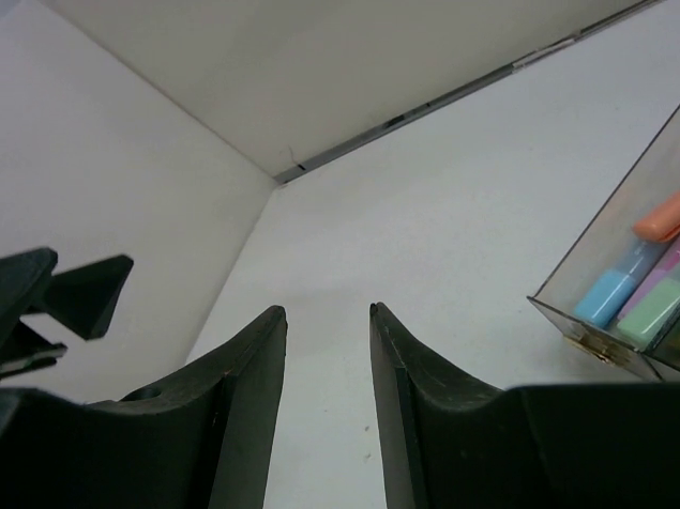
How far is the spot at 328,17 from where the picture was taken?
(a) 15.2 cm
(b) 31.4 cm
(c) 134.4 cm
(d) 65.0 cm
(d)
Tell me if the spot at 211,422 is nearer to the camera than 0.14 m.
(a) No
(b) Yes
(b)
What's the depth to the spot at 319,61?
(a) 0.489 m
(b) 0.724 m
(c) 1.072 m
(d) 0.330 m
(b)
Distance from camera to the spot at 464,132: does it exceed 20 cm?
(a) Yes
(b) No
(a)
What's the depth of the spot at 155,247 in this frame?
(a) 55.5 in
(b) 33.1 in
(b)
